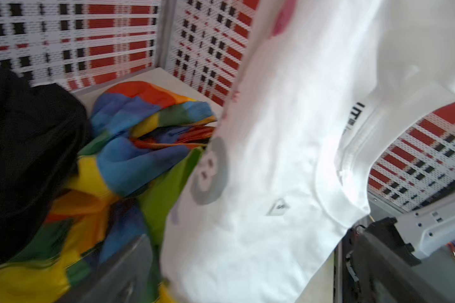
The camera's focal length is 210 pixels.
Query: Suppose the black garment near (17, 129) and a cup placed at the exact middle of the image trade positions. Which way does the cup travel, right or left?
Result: left
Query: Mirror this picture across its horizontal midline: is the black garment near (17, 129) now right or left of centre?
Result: left
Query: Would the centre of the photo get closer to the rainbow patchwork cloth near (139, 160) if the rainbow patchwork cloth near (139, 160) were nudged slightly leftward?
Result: no
